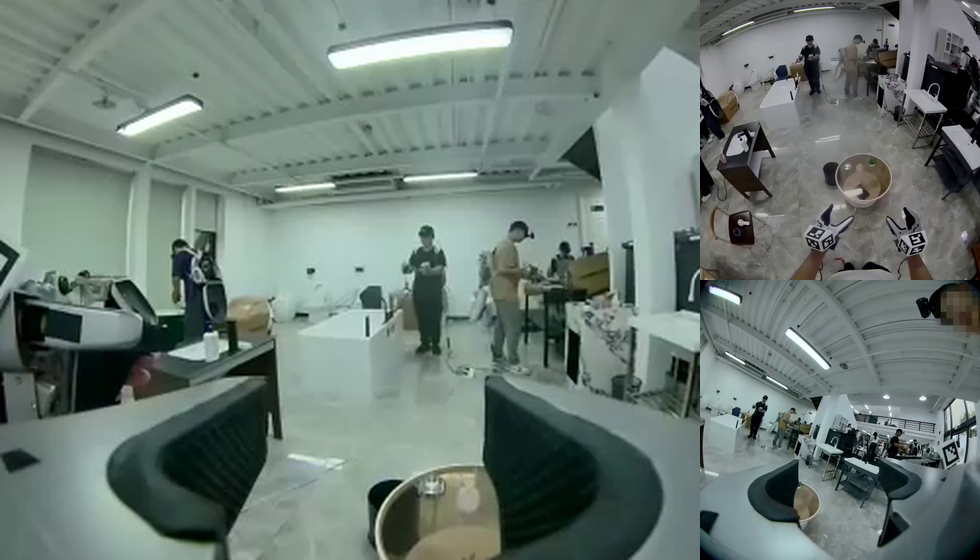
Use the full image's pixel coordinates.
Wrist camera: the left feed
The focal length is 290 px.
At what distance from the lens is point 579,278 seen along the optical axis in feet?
9.52

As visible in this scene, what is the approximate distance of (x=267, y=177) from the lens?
4.78 meters

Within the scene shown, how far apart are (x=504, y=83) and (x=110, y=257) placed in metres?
5.26

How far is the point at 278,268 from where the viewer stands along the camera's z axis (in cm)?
532.1

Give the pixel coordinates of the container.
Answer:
[378,504]

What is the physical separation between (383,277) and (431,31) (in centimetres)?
382.3

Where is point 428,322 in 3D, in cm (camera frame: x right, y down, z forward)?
(98.7, 54.4, 365.1)

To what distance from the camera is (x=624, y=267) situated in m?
2.24

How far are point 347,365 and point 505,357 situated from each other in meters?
1.95

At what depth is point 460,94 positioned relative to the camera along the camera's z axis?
233.3 centimetres

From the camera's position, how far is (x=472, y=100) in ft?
7.56

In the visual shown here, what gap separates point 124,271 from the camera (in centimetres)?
391.5

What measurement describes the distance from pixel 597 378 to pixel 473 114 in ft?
10.07

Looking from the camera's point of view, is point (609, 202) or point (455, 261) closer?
point (609, 202)

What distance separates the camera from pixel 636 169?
157.1 centimetres

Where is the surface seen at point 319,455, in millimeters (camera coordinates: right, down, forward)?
(-210, 1165, 1867)

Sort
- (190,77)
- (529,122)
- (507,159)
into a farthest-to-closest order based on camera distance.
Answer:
1. (507,159)
2. (529,122)
3. (190,77)

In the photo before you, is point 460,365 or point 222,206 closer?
point 460,365
